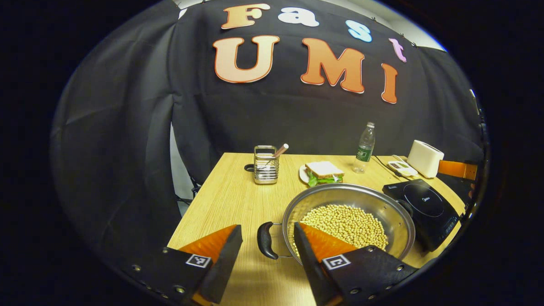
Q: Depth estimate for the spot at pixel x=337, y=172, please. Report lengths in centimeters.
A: 42.7 cm.
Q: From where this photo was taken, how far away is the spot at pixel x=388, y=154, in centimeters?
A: 69.9 cm.
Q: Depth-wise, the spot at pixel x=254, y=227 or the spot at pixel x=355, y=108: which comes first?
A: The spot at pixel x=254, y=227.
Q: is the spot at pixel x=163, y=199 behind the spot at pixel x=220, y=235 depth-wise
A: Yes.
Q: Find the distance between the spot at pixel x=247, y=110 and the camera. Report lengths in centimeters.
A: 65.4 cm.
